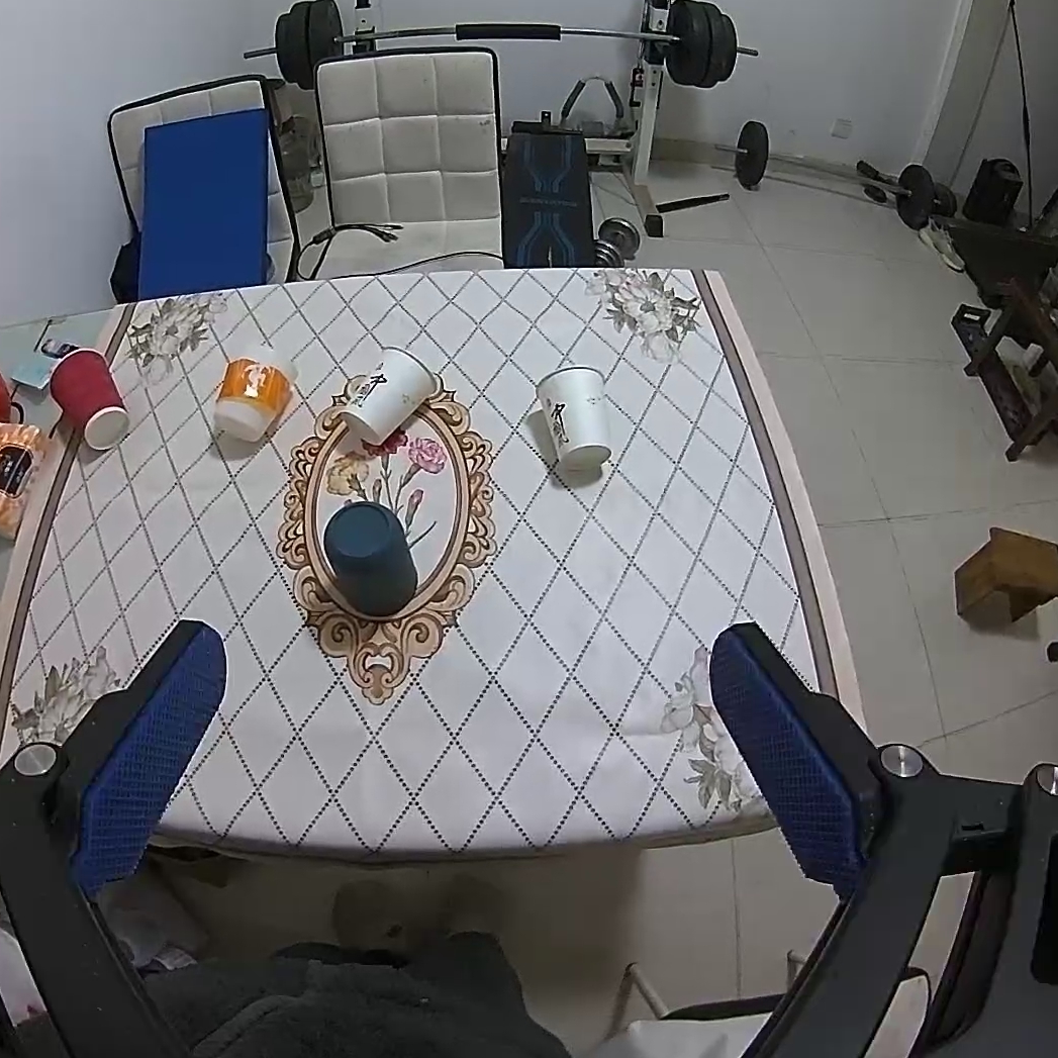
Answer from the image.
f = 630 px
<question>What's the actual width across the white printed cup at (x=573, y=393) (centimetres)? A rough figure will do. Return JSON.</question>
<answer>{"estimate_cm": 6}</answer>
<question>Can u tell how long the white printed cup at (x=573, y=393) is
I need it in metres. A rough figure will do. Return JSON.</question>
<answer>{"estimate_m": 0.10}</answer>
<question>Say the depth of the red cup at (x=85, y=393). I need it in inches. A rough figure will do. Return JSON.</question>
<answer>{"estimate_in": 24}</answer>
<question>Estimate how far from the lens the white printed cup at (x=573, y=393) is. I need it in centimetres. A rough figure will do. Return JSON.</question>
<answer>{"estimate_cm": 59}</answer>
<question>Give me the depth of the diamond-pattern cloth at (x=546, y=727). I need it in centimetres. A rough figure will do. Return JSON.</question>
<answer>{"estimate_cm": 47}</answer>
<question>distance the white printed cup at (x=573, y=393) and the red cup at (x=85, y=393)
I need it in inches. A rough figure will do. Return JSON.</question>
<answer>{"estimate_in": 21}</answer>
